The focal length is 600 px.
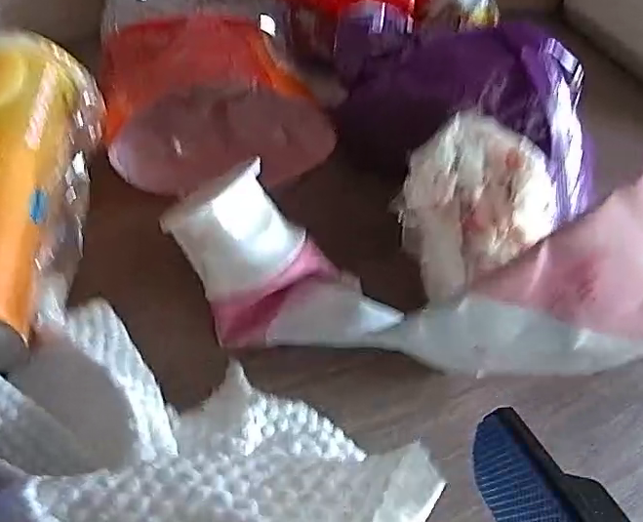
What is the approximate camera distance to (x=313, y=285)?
15.1 cm

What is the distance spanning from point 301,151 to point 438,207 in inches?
2.42

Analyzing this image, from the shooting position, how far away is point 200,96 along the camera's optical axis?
172 millimetres

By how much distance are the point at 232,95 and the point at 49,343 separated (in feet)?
0.298

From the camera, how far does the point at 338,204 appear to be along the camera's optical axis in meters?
0.205

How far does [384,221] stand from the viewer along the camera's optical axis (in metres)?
0.203

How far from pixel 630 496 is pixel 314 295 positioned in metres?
0.108

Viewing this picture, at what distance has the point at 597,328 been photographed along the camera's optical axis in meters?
0.113

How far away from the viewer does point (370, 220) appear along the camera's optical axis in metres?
0.202

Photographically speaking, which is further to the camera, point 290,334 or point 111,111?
point 111,111

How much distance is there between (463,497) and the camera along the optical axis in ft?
0.460

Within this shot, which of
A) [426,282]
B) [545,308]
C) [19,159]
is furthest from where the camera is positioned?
[426,282]

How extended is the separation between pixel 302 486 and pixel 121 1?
0.189 m

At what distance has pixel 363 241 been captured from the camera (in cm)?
19.5

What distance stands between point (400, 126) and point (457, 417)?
3.64 inches

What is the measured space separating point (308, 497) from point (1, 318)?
0.256ft

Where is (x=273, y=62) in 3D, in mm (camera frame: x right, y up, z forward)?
(-14, 64, 188)

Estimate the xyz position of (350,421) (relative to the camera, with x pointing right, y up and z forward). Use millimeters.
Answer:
(8, -41, 150)

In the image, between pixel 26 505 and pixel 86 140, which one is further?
pixel 86 140

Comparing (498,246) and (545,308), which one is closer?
(545,308)

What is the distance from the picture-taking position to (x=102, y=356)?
12.8cm

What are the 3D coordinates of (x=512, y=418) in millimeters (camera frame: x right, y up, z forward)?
(36, -29, 106)

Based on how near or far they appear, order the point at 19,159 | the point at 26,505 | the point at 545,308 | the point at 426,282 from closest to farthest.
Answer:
the point at 26,505, the point at 545,308, the point at 19,159, the point at 426,282
